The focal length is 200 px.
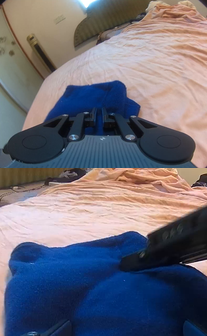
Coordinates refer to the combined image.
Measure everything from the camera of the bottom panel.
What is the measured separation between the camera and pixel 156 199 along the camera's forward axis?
0.667 meters

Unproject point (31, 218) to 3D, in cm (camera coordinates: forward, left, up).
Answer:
(47.2, 18.1, 8.5)

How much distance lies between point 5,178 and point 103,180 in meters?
0.865

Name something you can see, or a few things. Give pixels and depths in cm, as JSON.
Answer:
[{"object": "pink bed", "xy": [77, 216], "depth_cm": 48.8}]

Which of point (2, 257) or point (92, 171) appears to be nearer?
point (2, 257)

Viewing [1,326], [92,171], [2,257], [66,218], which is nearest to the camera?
[1,326]

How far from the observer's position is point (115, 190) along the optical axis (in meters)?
0.813

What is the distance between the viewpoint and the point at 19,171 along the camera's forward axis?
1429 mm

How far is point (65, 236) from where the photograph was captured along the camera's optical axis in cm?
36.5

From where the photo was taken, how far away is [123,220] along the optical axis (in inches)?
18.54

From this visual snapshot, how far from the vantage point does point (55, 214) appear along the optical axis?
0.498 meters

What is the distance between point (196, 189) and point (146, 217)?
0.562 m

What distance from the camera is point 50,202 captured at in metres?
0.630

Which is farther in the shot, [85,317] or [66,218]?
[66,218]

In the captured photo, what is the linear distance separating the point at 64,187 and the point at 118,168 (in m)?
0.335

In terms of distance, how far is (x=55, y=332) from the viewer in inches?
4.43

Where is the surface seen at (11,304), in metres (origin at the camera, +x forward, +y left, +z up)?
(0.153, 0.081, -0.042)

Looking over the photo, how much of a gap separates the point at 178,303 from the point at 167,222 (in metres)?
0.348
